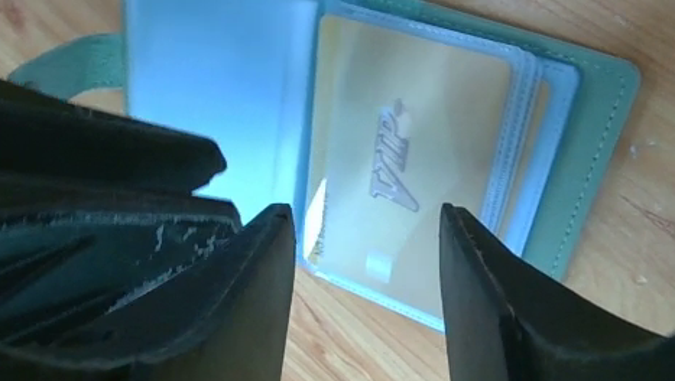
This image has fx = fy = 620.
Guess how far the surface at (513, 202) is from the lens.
6.7 in from the camera.
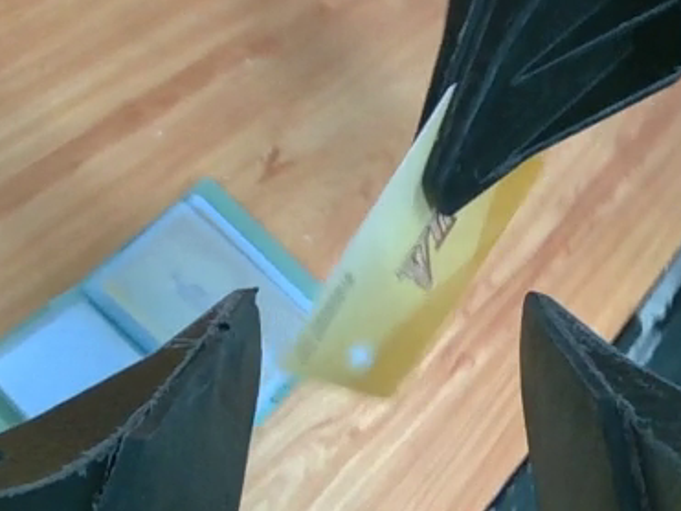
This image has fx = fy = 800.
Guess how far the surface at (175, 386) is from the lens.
3.8 in from the camera.
